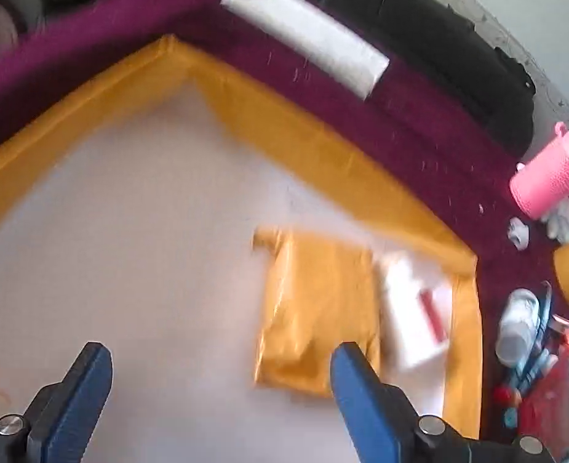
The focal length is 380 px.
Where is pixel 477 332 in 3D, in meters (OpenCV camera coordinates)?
(0.106, 0.051, 0.180)

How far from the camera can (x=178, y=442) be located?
11.1cm

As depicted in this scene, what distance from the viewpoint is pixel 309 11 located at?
1.509 feet

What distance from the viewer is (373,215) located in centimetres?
22.1

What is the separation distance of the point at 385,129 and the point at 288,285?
250mm

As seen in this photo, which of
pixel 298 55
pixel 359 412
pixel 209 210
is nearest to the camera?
pixel 359 412

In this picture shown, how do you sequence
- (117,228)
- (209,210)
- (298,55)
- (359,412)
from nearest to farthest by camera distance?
(359,412), (117,228), (209,210), (298,55)

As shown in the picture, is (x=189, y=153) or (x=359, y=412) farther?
(x=189, y=153)

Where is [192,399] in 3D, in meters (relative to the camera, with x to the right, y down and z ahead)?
(-0.031, 0.060, 0.122)

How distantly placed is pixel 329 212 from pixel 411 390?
0.109m

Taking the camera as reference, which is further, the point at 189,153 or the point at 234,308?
the point at 189,153

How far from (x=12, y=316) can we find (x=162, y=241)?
69 millimetres

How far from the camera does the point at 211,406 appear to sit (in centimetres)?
12.5

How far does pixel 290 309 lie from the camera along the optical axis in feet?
0.485

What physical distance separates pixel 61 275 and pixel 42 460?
8.2 centimetres

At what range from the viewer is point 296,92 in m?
0.300

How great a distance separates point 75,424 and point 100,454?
1.54 inches

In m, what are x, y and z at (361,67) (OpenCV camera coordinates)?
(0.096, -0.190, 0.409)

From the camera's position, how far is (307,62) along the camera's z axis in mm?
350

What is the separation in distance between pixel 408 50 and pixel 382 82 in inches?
37.76

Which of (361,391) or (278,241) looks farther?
(278,241)

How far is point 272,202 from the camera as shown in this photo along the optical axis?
0.652 feet

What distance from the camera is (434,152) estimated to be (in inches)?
15.40
